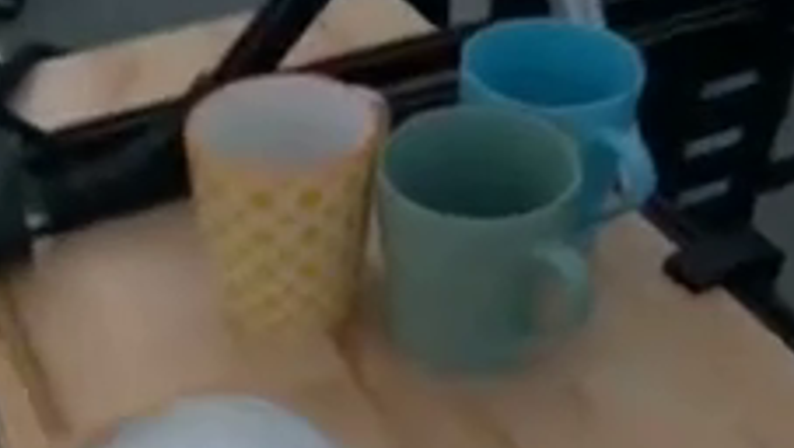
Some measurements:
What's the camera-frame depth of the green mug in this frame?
48.1 cm
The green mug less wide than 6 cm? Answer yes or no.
no
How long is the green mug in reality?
12.2 cm
